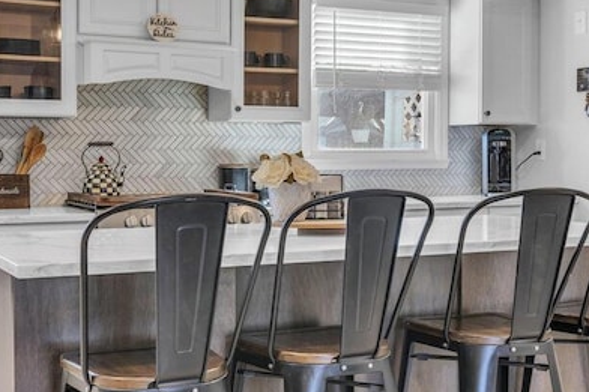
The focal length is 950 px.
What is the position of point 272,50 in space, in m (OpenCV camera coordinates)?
(-0.11, -0.76, 4.94)

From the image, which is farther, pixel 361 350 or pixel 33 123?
pixel 33 123

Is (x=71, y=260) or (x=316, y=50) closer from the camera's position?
(x=71, y=260)

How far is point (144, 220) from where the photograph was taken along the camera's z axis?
435cm

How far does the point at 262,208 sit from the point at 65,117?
2.77 meters

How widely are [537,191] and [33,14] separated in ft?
8.99

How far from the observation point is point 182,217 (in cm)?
207

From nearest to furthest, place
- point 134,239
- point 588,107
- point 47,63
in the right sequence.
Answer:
1. point 134,239
2. point 47,63
3. point 588,107

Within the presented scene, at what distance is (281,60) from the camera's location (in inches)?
195

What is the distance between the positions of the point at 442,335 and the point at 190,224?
963 millimetres

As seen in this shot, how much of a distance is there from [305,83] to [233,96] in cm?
43

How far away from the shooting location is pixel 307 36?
4.99 m

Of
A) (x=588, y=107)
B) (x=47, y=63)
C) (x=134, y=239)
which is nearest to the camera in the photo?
(x=134, y=239)

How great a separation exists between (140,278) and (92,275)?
0.19 metres

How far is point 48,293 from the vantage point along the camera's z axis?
2434 mm

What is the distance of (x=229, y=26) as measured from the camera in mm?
4762

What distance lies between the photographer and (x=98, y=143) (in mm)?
4881

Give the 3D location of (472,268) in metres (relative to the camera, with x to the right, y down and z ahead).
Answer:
(0.57, 0.23, 3.04)

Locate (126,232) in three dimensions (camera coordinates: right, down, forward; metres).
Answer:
(-0.55, 0.12, 3.12)

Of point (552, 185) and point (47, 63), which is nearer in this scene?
point (47, 63)

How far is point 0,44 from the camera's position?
4.31m

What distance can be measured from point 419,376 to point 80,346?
1167mm

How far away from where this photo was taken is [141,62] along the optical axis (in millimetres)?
4560
